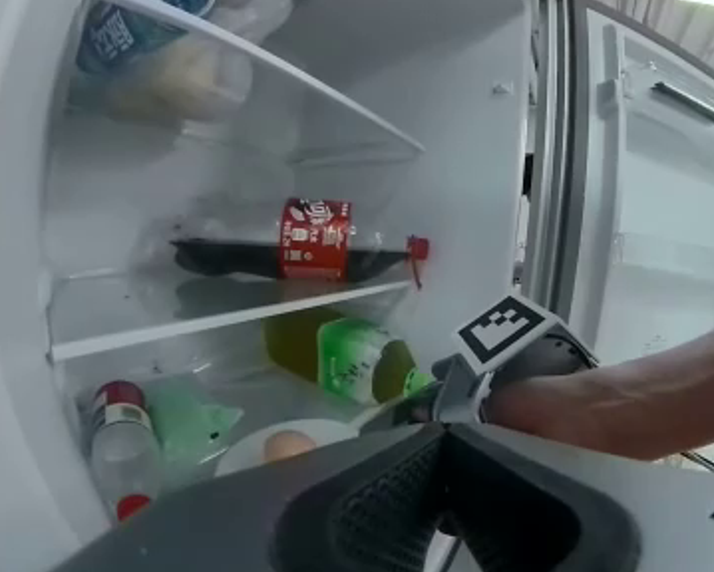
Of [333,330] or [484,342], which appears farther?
[333,330]

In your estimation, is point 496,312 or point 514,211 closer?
point 496,312

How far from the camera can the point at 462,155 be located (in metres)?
0.376

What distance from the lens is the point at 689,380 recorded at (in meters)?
0.084

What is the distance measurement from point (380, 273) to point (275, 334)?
0.221m

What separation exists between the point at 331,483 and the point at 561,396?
129 mm

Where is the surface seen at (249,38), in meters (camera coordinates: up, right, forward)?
(0.270, -0.137, 0.288)

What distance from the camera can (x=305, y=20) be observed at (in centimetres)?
39.9

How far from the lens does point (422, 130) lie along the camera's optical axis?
41.0 centimetres

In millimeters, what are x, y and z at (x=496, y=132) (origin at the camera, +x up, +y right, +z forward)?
(210, 176, 343)

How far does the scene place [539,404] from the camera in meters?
0.135

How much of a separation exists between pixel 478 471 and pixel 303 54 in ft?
2.198

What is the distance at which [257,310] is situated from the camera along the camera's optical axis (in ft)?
0.811

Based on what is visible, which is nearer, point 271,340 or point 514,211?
point 514,211

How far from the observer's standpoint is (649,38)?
22.5cm

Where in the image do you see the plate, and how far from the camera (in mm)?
(255,453), 297 mm

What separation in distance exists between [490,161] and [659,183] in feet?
0.843

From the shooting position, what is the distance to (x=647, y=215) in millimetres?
278
